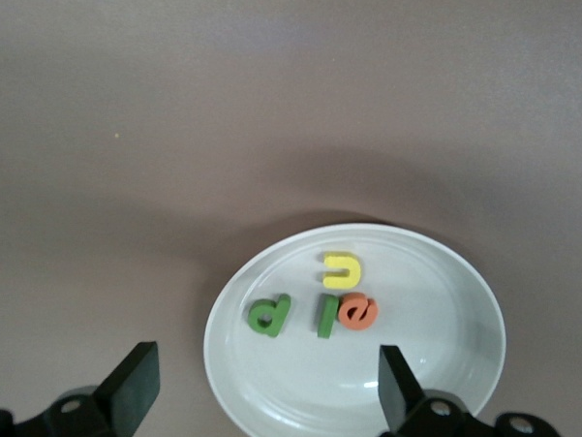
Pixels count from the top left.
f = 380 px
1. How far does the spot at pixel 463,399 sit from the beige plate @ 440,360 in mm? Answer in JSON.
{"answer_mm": 31}
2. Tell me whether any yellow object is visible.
Yes, there is one.
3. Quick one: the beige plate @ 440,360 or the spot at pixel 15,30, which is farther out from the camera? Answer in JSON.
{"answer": "beige plate @ 440,360"}
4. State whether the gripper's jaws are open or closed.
The gripper's jaws are open.
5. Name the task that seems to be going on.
Picking or placing small toy letters
